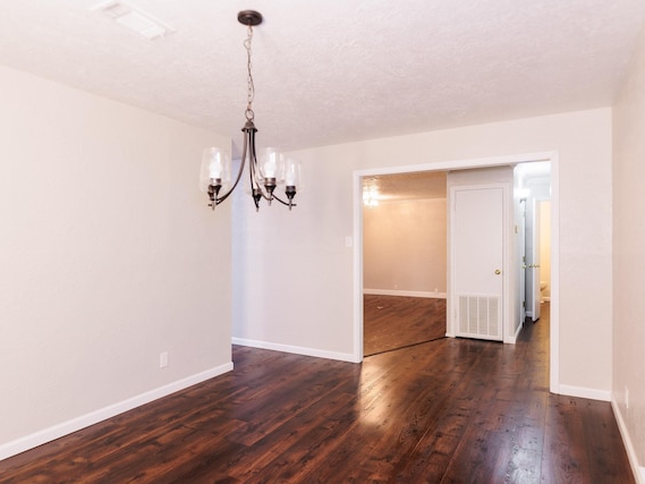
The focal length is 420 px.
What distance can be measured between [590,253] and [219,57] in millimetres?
3214

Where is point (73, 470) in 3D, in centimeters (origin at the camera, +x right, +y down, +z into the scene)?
(-145, 133, 239)

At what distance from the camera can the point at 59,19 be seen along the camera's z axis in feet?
6.59

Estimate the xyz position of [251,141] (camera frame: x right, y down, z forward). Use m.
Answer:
(-0.39, -0.55, 2.26)

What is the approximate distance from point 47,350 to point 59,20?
202cm

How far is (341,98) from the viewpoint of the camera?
3152mm

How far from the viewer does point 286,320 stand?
16.5ft

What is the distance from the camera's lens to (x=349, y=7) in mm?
1935

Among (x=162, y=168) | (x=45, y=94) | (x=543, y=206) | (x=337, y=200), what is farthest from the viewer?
(x=543, y=206)

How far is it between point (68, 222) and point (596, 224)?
4.05 metres

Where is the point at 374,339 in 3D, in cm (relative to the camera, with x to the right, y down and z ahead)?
(70, 131, 564)

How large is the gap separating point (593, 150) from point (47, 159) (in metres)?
4.13

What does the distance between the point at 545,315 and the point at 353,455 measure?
616 cm

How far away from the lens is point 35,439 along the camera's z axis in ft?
8.73

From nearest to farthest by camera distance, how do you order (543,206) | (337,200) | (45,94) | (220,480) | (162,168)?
(220,480), (45,94), (162,168), (337,200), (543,206)

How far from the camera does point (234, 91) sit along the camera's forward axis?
298cm

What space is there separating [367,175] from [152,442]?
10.4 feet

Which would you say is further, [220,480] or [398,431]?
[398,431]

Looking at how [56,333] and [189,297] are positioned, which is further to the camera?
[189,297]

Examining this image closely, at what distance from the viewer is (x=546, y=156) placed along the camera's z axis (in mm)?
3661

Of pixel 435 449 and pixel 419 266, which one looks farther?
pixel 419 266

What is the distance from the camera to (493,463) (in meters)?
2.51

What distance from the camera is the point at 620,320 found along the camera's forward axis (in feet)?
9.87
